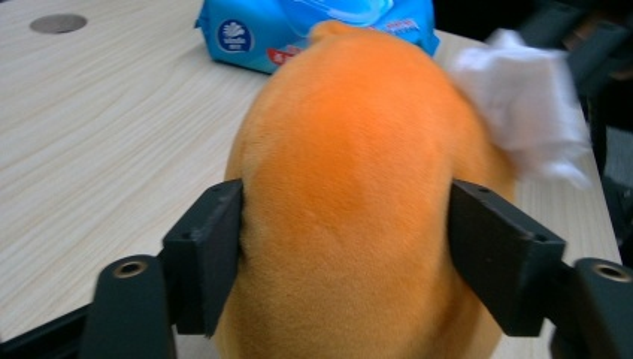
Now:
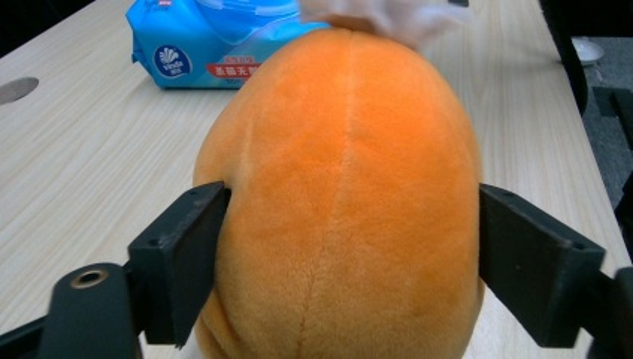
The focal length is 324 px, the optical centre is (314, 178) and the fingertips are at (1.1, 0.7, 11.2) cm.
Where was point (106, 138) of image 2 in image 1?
[152, 92]
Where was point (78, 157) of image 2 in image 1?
[120, 103]
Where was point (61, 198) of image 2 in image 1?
[99, 138]
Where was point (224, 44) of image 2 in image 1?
[293, 33]
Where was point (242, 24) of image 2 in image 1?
[314, 20]
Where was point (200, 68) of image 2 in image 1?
[261, 50]
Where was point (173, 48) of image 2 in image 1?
[241, 25]
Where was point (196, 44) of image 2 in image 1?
[265, 26]
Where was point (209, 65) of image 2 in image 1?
[270, 49]
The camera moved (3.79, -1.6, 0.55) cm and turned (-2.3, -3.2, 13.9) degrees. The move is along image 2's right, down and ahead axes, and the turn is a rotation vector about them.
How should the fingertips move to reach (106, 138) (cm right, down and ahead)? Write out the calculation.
Match in image 1: (152, 92)
Lens distortion: small
Corrected for the turn = (152, 92) rotated by (2.3, 3.2, -13.9) degrees = (156, 119)
Disparity in x = 156 - 106 = 50 px
Pixels from centre = 156 - 314 = -158 px
Depth = (focal length × move right - pixels from centre × move ahead) / disparity = (324 × 3.79 - (-158) × 0.55) / 50 = (1227.96 - (-86.9)) / 50 = 1314.86 / 50 = 26.3 cm
Right of the camera ≈ -17.0 cm
Down from the camera ≈ -3.3 cm
From the fingertips = (right, down, depth) - fingertips = (-17.0, -3.3, 26.3) - (1.1, 0.7, 11.2) = (-18.1, -4.0, 15.1) cm
Between the fingers? no
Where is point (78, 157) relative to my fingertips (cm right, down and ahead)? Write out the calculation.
Match in image 1: (120, 103)
Lens distortion: small
Corrected for the turn = (120, 103) rotated by (2.3, 3.2, -13.9) degrees = (129, 138)
Disparity in x = 129 - 78 = 51 px
Pixels from centre = 129 - 314 = -185 px
Depth = (focal length × move right - pixels from centre × move ahead) / disparity = (324 × 3.79 - (-185) × 0.55) / 51 = (1227.96 - (-101.75)) / 51 = 1329.71 / 51 = 26.1 cm
Right of the camera ≈ -19.3 cm
Down from the camera ≈ -1.7 cm
From the fingertips = (right, down, depth) - fingertips = (-19.3, -1.7, 26.1) - (1.1, 0.7, 11.2) = (-20.4, -2.4, 14.9) cm
Between the fingers? no
